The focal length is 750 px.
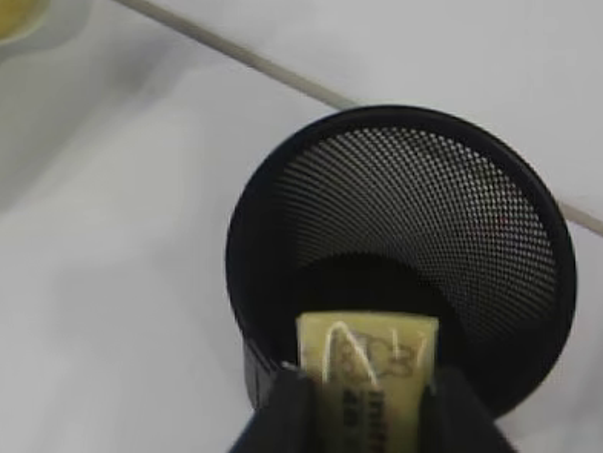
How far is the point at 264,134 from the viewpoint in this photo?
0.996 ft

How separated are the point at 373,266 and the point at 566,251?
103 mm

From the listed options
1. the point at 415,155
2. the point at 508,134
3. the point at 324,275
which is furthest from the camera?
the point at 508,134

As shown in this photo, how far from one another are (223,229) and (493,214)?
11.7 cm

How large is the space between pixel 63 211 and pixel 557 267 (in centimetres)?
18.6

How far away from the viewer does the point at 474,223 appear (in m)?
0.22

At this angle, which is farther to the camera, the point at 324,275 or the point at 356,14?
the point at 356,14

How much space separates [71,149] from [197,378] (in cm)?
10.3

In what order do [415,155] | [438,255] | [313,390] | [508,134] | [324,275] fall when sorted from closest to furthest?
[313,390] → [415,155] → [438,255] → [324,275] → [508,134]

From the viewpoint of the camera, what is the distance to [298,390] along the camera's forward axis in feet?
0.35

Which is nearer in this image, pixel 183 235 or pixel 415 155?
pixel 415 155

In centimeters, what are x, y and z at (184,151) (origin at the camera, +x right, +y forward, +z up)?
(-4.5, 30.0, 2.9)

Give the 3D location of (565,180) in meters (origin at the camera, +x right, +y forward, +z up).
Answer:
(0.107, 0.299, 0.019)

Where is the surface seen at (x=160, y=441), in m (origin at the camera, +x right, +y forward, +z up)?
(-0.046, 0.252, -0.070)

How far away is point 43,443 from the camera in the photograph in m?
0.25

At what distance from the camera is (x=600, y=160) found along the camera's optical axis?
30.3 centimetres

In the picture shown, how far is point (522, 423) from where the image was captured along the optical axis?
25.8cm

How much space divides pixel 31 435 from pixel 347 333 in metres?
0.18

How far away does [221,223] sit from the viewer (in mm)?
287

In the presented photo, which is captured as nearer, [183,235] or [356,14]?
[183,235]

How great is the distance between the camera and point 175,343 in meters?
0.27

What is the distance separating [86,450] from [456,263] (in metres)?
0.13

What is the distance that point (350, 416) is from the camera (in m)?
0.11
